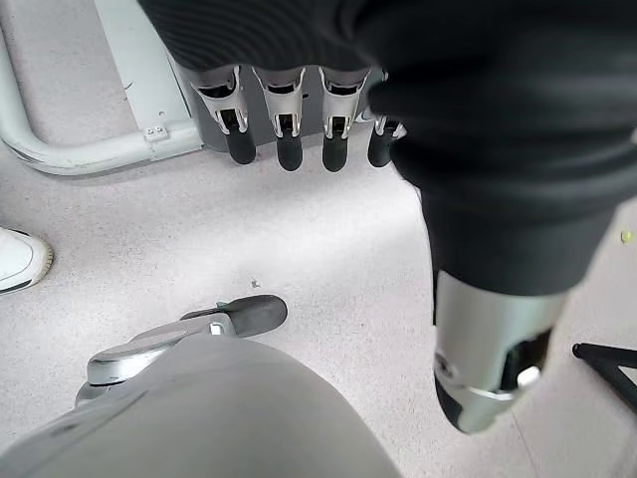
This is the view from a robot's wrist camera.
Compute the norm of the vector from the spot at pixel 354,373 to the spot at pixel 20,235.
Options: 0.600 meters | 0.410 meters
0.600 meters
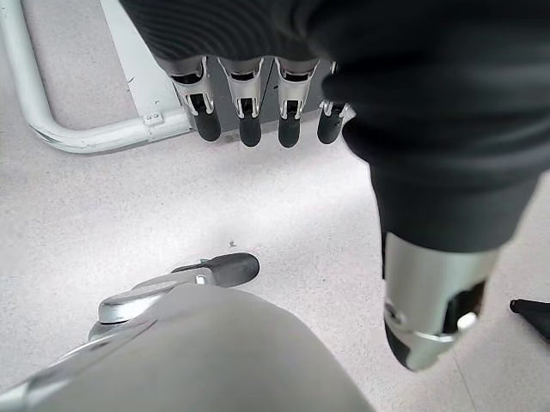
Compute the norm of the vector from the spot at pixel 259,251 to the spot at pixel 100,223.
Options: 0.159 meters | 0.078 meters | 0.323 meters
0.323 meters
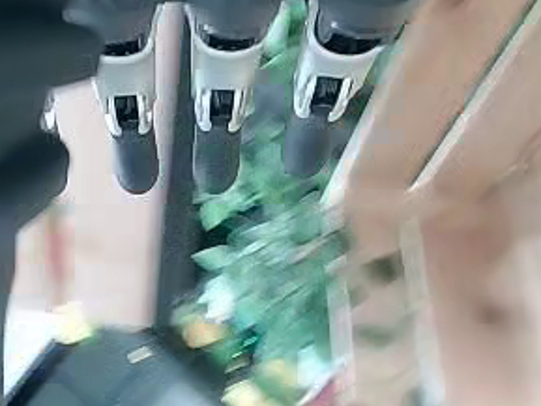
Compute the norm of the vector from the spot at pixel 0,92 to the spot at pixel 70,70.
0.009 meters
